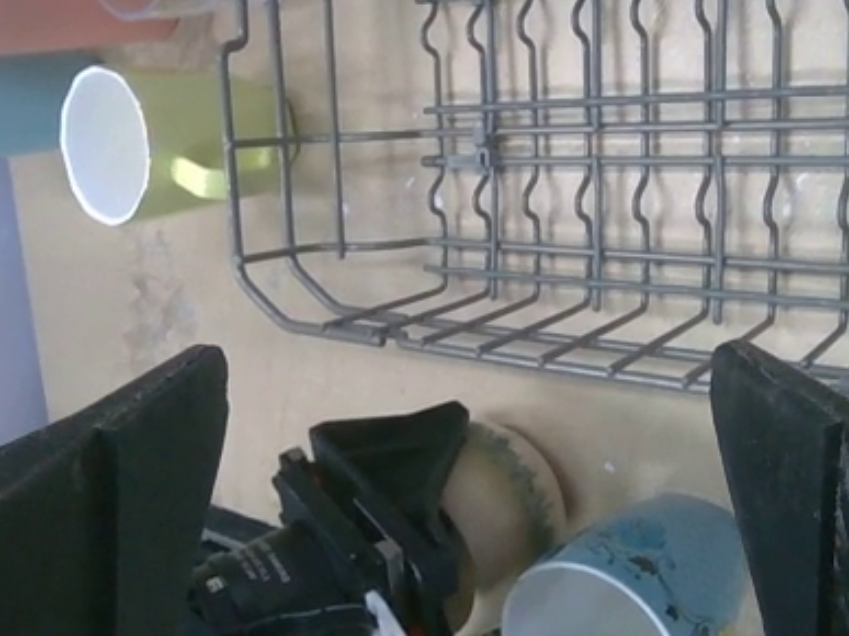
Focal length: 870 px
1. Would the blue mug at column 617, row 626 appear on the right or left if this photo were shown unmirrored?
Right
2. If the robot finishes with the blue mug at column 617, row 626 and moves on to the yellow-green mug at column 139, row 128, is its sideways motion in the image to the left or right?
Left
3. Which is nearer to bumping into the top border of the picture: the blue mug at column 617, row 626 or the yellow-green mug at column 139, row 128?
The yellow-green mug
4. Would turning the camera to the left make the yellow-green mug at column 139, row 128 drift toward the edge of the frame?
No
